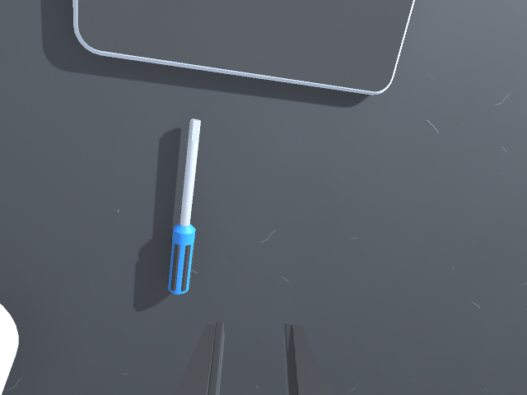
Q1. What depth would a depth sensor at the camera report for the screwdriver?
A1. 0.212 meters.

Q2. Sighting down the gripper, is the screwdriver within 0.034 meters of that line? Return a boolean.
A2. False

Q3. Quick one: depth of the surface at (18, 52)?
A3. 0.168 meters.

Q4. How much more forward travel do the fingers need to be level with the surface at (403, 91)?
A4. 0.140 meters.

